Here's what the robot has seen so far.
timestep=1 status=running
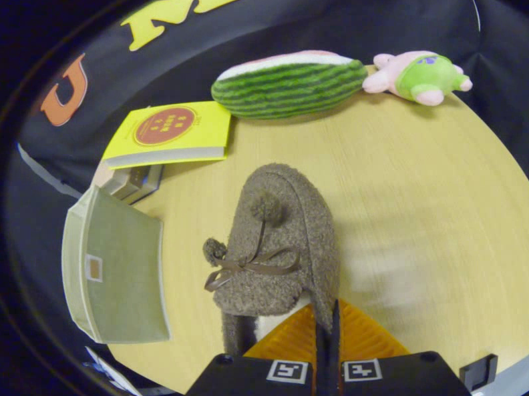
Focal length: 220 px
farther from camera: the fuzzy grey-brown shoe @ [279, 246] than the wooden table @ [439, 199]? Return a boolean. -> false
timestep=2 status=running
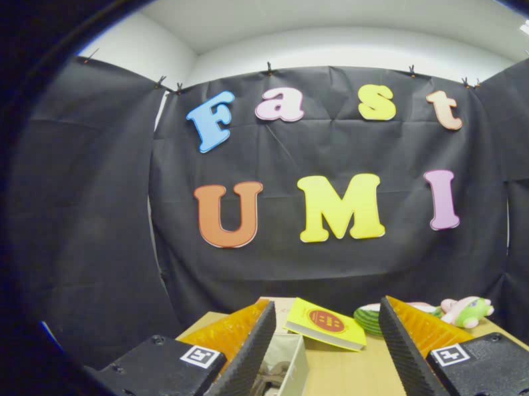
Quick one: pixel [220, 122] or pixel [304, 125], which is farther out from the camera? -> pixel [220, 122]
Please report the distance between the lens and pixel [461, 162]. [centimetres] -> 65.5 centimeters
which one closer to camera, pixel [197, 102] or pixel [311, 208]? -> pixel [311, 208]
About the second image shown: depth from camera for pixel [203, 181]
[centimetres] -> 105.0 centimeters
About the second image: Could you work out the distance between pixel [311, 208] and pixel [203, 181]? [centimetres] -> 55.4 centimeters
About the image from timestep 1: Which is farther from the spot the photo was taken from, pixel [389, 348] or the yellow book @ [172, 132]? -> the yellow book @ [172, 132]
